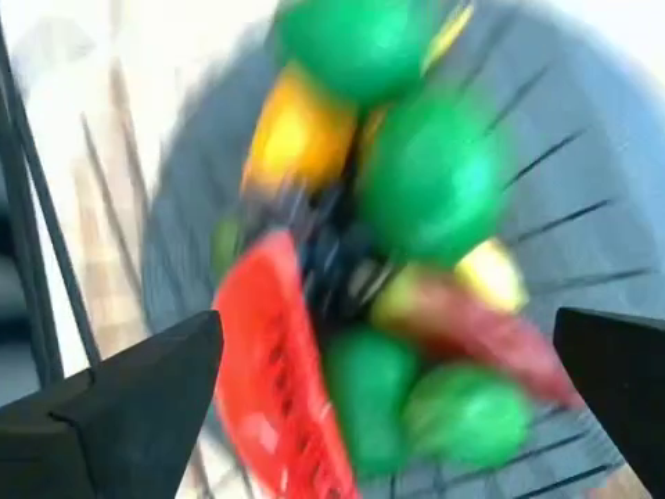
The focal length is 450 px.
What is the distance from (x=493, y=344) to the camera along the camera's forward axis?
196 mm

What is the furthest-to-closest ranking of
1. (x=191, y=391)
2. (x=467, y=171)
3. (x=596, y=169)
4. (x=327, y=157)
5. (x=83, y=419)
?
(x=596, y=169) > (x=327, y=157) > (x=467, y=171) > (x=191, y=391) > (x=83, y=419)

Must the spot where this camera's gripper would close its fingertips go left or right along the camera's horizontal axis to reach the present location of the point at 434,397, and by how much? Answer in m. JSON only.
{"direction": "right", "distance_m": 0.031}

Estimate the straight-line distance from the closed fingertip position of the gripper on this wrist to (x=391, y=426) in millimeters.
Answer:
123

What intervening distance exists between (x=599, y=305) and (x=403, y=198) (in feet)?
0.52

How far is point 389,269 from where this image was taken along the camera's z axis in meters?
0.22

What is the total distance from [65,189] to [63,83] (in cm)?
8.0

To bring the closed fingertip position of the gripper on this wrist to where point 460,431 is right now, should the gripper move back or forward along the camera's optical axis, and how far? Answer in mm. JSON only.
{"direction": "forward", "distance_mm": 86}

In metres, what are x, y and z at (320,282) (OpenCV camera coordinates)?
(-0.006, 0.017, 0.229)

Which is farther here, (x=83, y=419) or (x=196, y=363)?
(x=196, y=363)

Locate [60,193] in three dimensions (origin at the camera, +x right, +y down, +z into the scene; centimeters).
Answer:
(-20.2, -4.2, 33.9)

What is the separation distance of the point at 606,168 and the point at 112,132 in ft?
1.11

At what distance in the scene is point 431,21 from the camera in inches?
8.53

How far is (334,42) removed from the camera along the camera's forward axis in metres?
0.21

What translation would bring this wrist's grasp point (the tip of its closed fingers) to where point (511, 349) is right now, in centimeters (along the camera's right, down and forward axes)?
(6.4, 2.5, 8.4)

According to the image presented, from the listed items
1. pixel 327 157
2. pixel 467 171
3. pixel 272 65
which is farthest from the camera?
pixel 272 65

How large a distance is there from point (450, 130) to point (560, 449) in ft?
0.68

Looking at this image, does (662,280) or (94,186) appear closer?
(662,280)

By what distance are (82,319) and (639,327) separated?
0.35 m

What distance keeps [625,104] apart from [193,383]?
0.979ft

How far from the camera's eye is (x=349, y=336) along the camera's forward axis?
0.738 feet

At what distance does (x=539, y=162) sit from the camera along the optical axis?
0.28 m

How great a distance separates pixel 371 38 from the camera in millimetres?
209

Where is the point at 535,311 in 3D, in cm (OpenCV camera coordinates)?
(12.7, 3.8, 27.4)

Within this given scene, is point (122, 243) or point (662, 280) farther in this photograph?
point (122, 243)

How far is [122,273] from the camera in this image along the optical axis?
0.33 m

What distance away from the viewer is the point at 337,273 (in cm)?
22.8
